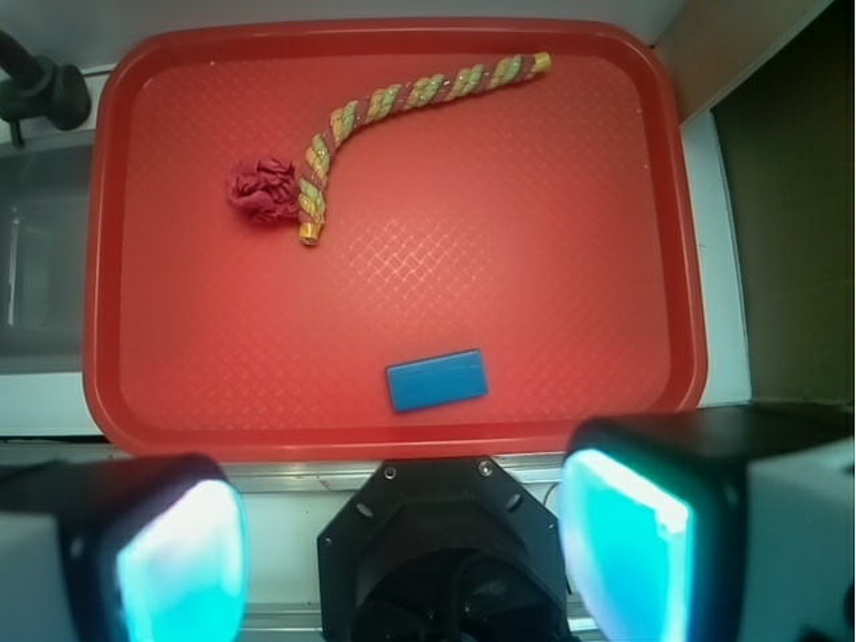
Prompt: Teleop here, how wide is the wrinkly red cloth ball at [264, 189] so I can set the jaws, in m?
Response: 0.046m

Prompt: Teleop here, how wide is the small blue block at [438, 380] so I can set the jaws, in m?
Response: 0.030m

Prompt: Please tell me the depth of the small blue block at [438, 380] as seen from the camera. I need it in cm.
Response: 28.3cm

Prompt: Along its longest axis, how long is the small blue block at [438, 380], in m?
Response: 0.063m

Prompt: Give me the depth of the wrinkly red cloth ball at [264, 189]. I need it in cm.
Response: 28.3cm

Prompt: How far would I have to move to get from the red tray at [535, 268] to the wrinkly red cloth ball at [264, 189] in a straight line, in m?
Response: 0.187m

